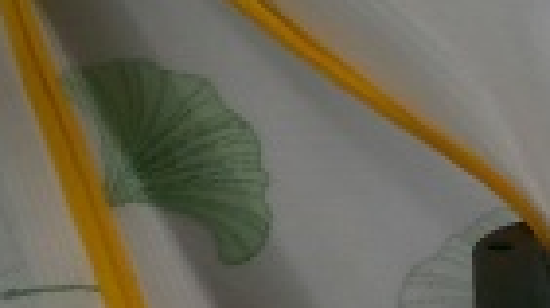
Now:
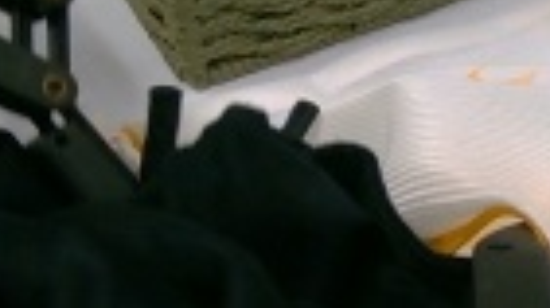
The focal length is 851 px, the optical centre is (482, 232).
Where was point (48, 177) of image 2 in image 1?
moved
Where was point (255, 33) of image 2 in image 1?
out of view
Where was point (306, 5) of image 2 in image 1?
out of view
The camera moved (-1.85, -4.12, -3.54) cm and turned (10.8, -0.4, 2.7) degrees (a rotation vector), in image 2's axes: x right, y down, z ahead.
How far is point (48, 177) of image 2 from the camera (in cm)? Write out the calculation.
Same point in image 1: it moved, so can't triangulate
Depth by eye ≈ 18.9 cm
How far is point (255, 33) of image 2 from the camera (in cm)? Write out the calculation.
Same point in image 1: out of view, so can't triangulate
Depth by eye ≈ 28.3 cm
